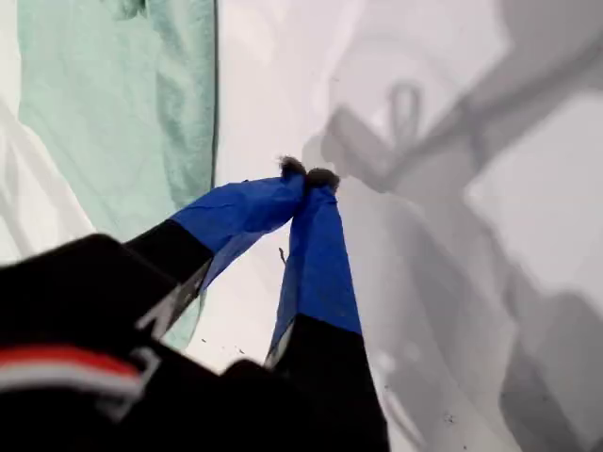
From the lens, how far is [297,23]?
16.3cm

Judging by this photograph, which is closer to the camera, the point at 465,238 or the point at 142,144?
the point at 465,238

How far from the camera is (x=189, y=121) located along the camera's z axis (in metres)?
0.215

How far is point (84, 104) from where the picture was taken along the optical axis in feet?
0.937

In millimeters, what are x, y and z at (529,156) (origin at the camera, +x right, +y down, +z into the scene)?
(62, -18, 124)

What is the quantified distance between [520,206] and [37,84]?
0.327 m

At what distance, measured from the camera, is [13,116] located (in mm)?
404

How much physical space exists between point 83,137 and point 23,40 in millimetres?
85

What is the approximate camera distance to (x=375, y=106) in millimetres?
152

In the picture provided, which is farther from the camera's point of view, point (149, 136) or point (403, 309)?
point (149, 136)

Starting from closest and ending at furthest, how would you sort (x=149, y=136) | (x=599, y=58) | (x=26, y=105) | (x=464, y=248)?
(x=599, y=58)
(x=464, y=248)
(x=149, y=136)
(x=26, y=105)

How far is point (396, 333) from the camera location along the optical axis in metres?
0.180

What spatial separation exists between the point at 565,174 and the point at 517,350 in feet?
0.192

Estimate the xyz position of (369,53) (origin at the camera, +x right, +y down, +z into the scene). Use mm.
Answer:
(22, -55, 147)

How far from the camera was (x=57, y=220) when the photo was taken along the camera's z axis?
40.4 centimetres

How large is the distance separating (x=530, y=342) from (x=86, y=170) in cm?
28.7

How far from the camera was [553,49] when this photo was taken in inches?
4.44

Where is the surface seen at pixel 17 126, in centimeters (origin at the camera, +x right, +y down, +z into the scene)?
(-24.5, -8.7, 40.6)

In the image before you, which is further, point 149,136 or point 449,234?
point 149,136

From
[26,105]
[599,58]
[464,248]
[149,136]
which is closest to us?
[599,58]

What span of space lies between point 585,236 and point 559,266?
11 millimetres

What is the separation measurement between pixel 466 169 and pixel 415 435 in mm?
116

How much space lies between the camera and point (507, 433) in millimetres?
158
